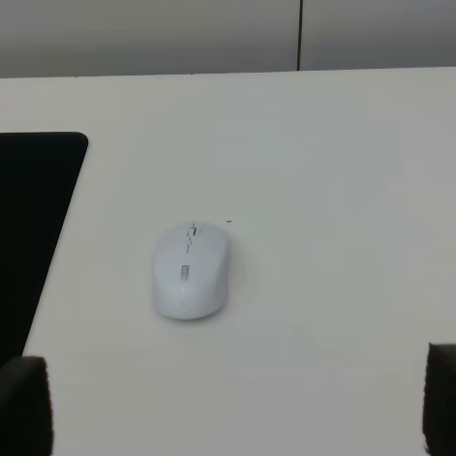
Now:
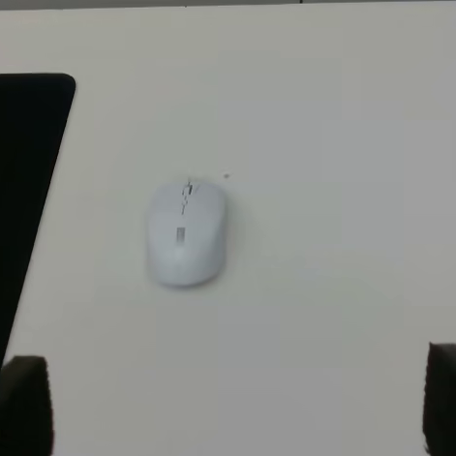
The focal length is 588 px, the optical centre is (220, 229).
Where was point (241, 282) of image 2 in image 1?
[243, 317]
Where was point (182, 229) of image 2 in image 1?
[186, 267]
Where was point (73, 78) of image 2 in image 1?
[86, 136]
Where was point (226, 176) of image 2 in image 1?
[228, 221]
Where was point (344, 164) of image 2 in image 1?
[338, 210]
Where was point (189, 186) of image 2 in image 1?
[193, 228]
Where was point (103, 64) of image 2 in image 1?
[113, 124]
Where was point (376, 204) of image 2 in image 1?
[369, 246]
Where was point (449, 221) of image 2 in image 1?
[439, 261]
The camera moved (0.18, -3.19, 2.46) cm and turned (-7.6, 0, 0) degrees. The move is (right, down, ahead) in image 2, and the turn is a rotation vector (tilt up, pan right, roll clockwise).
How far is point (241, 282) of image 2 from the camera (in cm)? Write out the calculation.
Match in image 1: (243, 317)
Lens distortion: small
Without the rotation = (243, 317) rotated by (7.6, 0, 0) degrees = (243, 238)
Parallax in y = 238 - 282 = -44 px
Pixels from centre = 238 - 229 = 9 px
Depth = (focal length * move down - pixels from centre * move ahead) / parallax = (588 * (-3.19) - 9 * 2.46) / (-44) = (-1875.72 - 22.14) / (-44) = -1897.86 / (-44) = 43.1 cm
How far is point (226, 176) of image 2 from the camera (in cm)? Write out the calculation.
Match in image 1: (228, 221)
Lens distortion: small
Without the rotation = (228, 221) rotated by (7.6, 0, 0) degrees = (228, 142)
Parallax in y = 142 - 176 = -34 px
Pixels from centre = 142 - 229 = -87 px
Depth = (focal length * move down - pixels from centre * move ahead) / parallax = (588 * (-3.19) - (-87) * 2.46) / (-34) = (-1875.72 - (-214.02)) / (-34) = -1661.7 / (-34) = 48.9 cm
